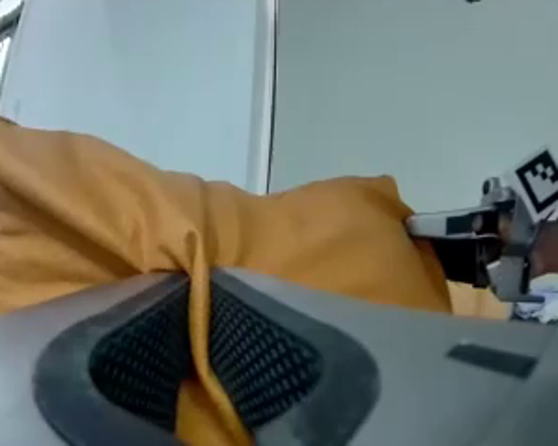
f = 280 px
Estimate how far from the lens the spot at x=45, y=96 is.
1299 millimetres

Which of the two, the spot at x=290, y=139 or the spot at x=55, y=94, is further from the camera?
the spot at x=55, y=94

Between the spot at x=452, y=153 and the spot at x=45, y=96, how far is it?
2240 millimetres

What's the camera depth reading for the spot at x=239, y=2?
876 millimetres

